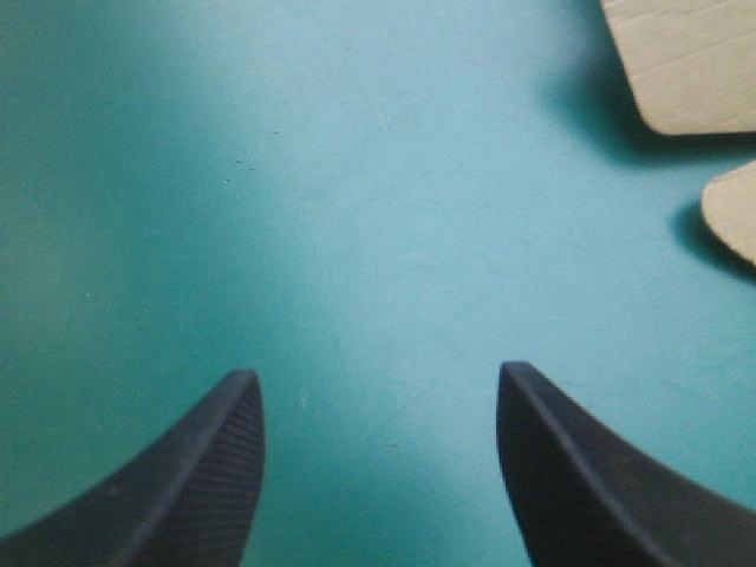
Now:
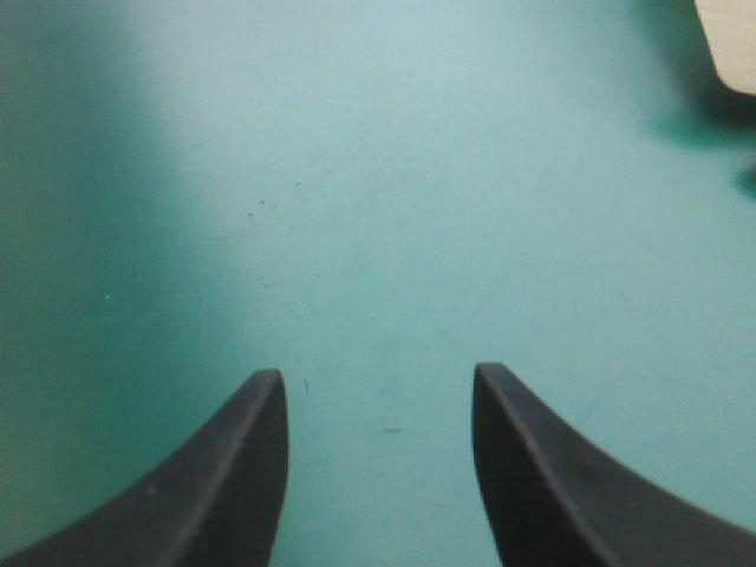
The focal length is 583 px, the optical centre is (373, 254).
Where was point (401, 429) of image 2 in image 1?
[394, 441]
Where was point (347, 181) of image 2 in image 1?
[333, 127]
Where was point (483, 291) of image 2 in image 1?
[481, 278]
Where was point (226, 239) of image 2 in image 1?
[202, 215]
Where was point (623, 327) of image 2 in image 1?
[622, 320]
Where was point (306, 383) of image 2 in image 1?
[301, 392]
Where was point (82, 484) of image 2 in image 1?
hidden
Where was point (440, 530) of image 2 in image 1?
[429, 541]
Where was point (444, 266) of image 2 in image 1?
[441, 246]
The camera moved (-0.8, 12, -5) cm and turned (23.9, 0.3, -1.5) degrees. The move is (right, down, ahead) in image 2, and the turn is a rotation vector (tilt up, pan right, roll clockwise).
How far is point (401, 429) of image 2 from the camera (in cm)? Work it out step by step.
In image 1: (394, 441)
Lens distortion: small
Without the rotation = (394, 441) rotated by (-23.9, -0.3, 1.5) degrees = (386, 774)
Shift in y = 774 - 429 = 345 px
Pixels from centre = 774 - 254 = 520 px
Depth = (focal length * move down - pixels from centre * move ahead) / shift = (583 * 12 - 520 * (-5)) / 345 = (6996 - (-2600)) / 345 = 9596 / 345 = 27.8 cm
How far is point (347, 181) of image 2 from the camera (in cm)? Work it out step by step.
In image 1: (333, 127)
Lens distortion: small
Without the rotation = (333, 127) rotated by (-23.9, -0.3, 1.5) degrees = (330, 373)
Shift in y = 373 - 181 = 192 px
Pixels from centre = 373 - 254 = 119 px
Depth = (focal length * move down - pixels from centre * move ahead) / shift = (583 * 12 - 119 * (-5)) / 192 = (6996 - (-595)) / 192 = 7591 / 192 = 39.5 cm
